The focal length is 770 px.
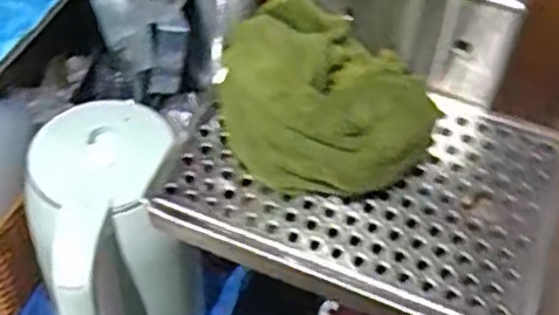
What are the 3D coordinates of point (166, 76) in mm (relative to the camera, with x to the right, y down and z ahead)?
(-126, -91, 866)

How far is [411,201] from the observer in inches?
18.64

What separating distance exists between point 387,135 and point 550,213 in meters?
0.113

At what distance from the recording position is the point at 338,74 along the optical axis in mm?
489

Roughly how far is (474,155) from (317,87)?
11.3 cm

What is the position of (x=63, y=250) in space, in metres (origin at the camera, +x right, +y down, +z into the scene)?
(-0.173, 0.074, 0.611)

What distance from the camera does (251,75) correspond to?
0.475 m

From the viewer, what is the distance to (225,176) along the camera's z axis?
490 mm

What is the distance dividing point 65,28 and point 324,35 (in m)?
0.500

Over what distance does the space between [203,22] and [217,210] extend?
1.328ft

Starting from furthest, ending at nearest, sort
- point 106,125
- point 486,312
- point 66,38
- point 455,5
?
point 66,38 > point 106,125 > point 455,5 > point 486,312

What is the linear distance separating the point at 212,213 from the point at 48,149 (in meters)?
0.270

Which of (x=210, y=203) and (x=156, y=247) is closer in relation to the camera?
(x=210, y=203)

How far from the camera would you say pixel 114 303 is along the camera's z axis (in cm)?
71.1

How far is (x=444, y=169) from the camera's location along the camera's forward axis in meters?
0.490

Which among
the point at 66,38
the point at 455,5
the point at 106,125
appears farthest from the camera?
the point at 66,38

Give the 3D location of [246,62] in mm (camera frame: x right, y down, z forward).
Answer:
(-21, -59, 483)

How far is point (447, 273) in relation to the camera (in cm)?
45.1

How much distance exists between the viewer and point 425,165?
488 mm

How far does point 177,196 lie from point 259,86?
8.5 cm

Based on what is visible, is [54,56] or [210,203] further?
[54,56]

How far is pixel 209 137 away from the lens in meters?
0.503
